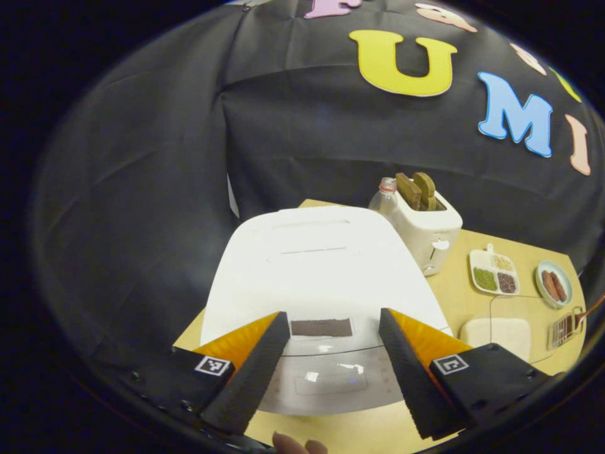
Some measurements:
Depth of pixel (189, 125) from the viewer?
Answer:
531 mm
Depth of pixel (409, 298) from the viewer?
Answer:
159 mm
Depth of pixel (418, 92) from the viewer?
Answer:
364 mm
